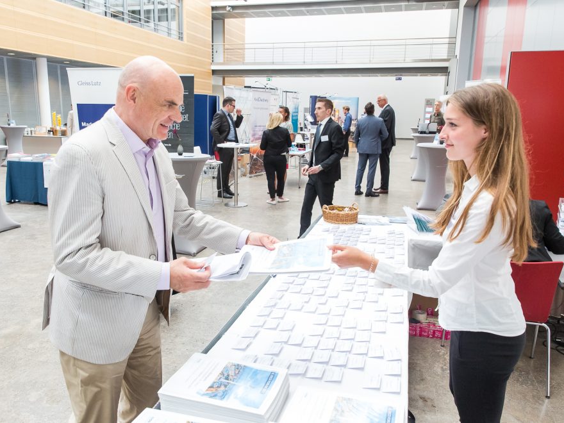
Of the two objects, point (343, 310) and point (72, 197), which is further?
point (343, 310)

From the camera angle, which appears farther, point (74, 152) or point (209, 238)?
point (209, 238)

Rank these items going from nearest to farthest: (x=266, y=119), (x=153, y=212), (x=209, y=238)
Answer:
(x=153, y=212) → (x=209, y=238) → (x=266, y=119)

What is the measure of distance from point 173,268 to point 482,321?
3.18ft

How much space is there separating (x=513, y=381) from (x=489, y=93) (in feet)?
7.03

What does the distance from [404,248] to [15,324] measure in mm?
2846

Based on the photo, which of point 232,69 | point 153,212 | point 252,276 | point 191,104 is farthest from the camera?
point 232,69

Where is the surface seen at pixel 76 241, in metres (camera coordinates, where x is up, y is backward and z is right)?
(-0.08, -1.20, -0.56)

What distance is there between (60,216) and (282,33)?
25.5 metres

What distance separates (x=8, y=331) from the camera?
3.17m

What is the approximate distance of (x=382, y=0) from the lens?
17.5 meters

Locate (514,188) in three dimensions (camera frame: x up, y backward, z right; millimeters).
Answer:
(69, -1400, 703)

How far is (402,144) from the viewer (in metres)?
22.1

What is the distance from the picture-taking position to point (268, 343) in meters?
1.61

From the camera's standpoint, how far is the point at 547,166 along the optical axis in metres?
4.71

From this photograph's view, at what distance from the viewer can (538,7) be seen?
701 centimetres

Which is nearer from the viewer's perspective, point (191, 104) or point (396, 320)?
point (396, 320)

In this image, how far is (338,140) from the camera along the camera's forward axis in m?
5.20

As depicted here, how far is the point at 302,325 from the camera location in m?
1.78

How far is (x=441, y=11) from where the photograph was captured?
22371mm

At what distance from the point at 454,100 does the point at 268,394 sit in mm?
1051

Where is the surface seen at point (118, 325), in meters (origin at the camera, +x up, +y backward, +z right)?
(-0.35, -1.34, -0.50)

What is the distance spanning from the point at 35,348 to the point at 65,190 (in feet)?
7.51
